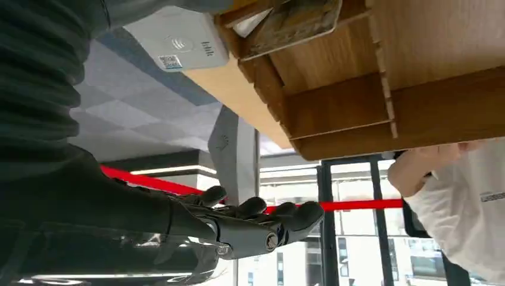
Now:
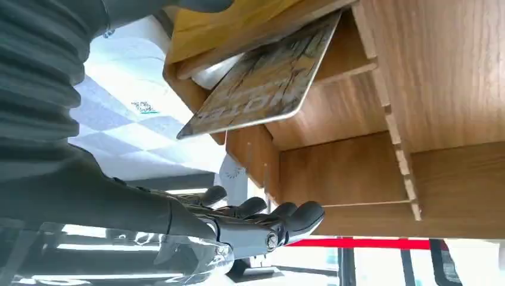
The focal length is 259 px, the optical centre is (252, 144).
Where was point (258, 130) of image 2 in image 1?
[273, 76]
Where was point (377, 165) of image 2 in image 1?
[366, 99]
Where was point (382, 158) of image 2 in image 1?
[369, 93]
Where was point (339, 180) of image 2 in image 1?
[337, 113]
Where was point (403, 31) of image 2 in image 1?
out of view
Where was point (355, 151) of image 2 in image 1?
[350, 90]
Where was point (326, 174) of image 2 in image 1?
[327, 110]
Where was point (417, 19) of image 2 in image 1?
out of view
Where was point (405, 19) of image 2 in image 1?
out of view
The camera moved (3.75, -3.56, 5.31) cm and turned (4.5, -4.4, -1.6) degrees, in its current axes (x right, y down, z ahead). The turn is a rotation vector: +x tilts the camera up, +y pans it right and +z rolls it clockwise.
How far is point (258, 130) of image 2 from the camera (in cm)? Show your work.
Match in image 1: (273, 76)
Lens distortion: small
Without the rotation = (273, 76) rotated by (-4.5, 4.4, 1.6) degrees = (294, 98)
Shift in x = 294 − 258 = 36 px
Pixels from centre = 294 − 252 = 42 px
Depth = (focal length × move right − pixels from centre × move ahead) / shift = (259 × 3.75 − 42 × 5.31) / 36 = (971.25 − 223.02) / 36 = 748.23 / 36 = 20.8 cm
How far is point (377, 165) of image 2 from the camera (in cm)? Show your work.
Match in image 1: (366, 99)
Lens distortion: small
Without the rotation = (366, 99) rotated by (-4.5, 4.4, 1.6) degrees = (390, 122)
Shift in y = 122 − 165 = -43 px
Pixels from centre = 122 − 144 = -22 px
Depth = (focal length × move down − pixels from centre × move ahead) / shift = (259 × (-3.56) − (-22) × 5.31) / (-43) = (-922.04 − (-116.82)) / (-43) = -805.22 / (-43) = 18.7 cm
